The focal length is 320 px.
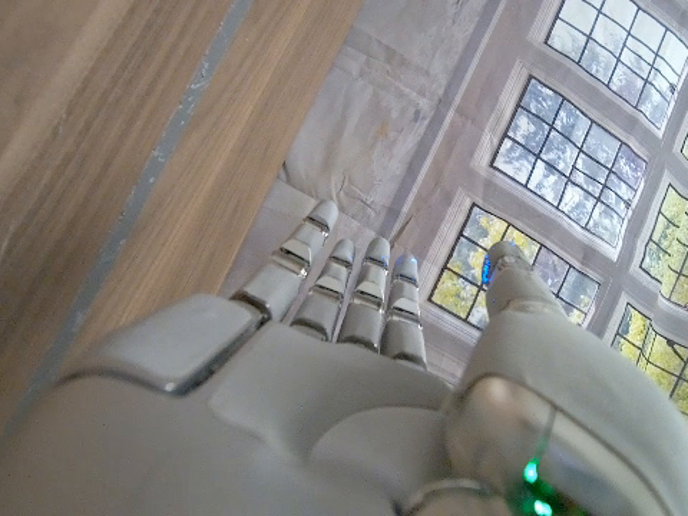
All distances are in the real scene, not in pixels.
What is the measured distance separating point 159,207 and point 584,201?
2.005 ft

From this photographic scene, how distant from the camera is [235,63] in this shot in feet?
0.904

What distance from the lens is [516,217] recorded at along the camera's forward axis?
50.0 cm

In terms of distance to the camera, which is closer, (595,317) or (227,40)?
(227,40)

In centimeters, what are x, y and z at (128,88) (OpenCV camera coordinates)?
(-11.6, -8.5, 19.1)

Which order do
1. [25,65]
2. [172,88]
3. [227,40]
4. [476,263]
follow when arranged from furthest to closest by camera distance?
[476,263] → [227,40] → [172,88] → [25,65]

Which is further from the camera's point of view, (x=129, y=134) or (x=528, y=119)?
(x=528, y=119)

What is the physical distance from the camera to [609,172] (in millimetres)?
519

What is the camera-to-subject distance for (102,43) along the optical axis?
0.167 meters

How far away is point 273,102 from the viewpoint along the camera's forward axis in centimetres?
37.8

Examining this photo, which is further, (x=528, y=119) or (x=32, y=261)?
(x=528, y=119)

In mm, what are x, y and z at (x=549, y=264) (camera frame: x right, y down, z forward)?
(347, 10, 501)

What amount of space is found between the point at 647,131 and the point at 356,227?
0.560 meters

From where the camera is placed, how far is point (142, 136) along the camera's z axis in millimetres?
217

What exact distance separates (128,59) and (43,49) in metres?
0.042

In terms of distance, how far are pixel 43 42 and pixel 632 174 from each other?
0.747 meters

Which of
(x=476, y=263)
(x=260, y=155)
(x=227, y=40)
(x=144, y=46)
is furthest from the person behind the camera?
(x=476, y=263)

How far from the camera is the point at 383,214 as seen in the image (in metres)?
0.497

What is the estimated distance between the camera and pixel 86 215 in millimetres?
203

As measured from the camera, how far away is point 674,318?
0.555 m

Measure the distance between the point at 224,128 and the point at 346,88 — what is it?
0.283 metres

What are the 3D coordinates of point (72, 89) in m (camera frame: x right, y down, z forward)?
(-0.123, -0.071, 0.164)

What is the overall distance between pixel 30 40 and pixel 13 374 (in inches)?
6.64
